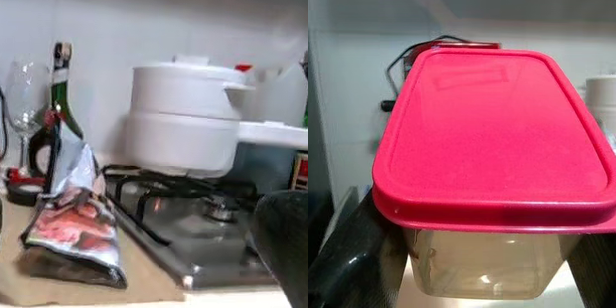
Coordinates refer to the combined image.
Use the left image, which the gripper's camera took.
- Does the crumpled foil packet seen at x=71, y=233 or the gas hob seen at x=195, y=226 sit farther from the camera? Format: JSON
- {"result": "gas hob"}
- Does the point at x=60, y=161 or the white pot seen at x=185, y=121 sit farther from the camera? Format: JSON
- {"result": "white pot seen at x=185, y=121"}
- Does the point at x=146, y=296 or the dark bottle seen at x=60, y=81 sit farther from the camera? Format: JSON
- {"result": "dark bottle seen at x=60, y=81"}
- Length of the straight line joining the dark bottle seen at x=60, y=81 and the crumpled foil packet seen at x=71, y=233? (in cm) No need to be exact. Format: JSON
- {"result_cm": 44}
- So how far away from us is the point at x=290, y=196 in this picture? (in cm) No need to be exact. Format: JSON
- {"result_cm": 9}
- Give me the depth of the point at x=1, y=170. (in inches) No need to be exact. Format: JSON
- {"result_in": 27}
